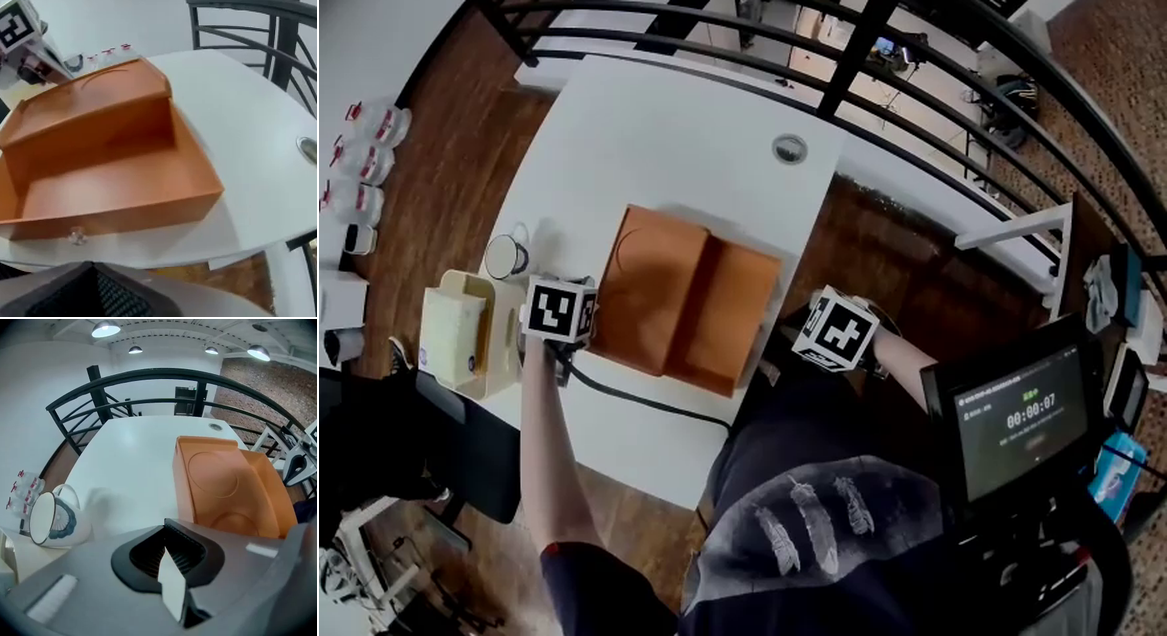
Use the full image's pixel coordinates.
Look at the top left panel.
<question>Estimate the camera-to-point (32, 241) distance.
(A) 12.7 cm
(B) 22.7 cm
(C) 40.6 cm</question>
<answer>(A) 12.7 cm</answer>
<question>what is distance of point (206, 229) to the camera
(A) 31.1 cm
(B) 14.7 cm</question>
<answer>(B) 14.7 cm</answer>
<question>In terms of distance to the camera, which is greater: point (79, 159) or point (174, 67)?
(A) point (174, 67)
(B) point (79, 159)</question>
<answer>(A) point (174, 67)</answer>
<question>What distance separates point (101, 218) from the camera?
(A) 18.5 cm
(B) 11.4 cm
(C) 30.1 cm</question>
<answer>(B) 11.4 cm</answer>
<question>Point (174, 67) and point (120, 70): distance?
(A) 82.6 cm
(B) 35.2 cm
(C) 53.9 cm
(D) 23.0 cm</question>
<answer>(D) 23.0 cm</answer>
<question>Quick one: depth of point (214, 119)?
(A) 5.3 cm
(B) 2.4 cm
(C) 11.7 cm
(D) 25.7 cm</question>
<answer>(D) 25.7 cm</answer>
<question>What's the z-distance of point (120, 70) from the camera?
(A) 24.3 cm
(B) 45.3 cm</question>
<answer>(A) 24.3 cm</answer>
